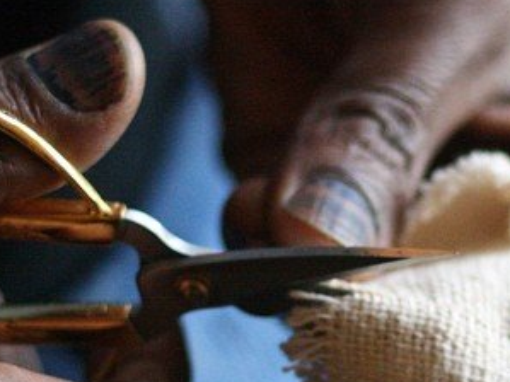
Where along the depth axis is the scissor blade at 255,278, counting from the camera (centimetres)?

The depth is 28.2 centimetres.

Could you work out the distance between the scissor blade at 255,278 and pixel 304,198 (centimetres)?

Just about 2.4 centimetres.

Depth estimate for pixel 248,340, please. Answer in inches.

Somewhere near 15.9 inches.

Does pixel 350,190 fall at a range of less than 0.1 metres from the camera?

no

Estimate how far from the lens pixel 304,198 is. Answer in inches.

It's 11.8 inches away.

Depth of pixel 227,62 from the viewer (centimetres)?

About 42.0 centimetres.

